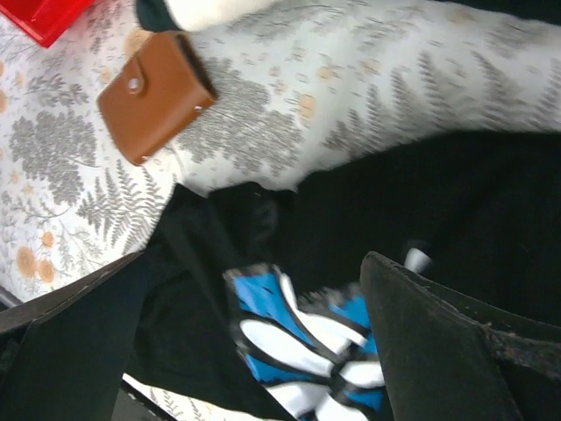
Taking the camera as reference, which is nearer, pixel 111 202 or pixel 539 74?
pixel 539 74

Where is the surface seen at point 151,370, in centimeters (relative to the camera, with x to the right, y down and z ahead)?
(-12.9, 16.0, 36.7)

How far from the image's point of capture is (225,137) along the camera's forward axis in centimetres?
31.9

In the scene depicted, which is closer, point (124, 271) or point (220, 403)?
point (124, 271)

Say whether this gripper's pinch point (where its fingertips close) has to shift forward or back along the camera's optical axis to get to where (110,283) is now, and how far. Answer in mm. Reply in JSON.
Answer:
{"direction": "back", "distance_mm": 39}

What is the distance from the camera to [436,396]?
9.0 centimetres

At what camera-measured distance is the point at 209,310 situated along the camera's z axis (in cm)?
31.8

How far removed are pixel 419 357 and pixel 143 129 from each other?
29.7cm

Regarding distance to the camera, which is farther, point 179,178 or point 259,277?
point 179,178

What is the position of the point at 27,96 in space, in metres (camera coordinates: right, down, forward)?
(-0.296, -0.133, 0.421)

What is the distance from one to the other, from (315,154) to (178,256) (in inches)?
5.33

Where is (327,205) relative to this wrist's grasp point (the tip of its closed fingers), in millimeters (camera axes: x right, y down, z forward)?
(40, -23, 94)

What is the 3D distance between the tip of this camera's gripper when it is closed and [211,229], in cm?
13.2

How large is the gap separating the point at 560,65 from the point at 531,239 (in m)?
0.10

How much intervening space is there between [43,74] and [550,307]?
498mm

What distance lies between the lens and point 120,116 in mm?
334

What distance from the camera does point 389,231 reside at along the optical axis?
225mm

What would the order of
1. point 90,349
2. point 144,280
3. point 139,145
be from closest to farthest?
point 90,349, point 144,280, point 139,145

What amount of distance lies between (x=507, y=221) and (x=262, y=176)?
171 millimetres

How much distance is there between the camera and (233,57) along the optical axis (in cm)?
30.9

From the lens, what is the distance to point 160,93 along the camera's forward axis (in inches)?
12.38

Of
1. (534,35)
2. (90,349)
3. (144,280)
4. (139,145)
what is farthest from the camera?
(139,145)

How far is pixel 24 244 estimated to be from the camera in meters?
0.45

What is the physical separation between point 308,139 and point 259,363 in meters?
0.17

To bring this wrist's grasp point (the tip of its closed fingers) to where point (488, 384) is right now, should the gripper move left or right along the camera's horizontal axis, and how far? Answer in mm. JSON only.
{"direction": "right", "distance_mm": 49}

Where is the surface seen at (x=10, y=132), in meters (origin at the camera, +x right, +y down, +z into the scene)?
(-0.332, -0.097, 0.440)

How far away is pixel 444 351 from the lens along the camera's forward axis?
85 millimetres
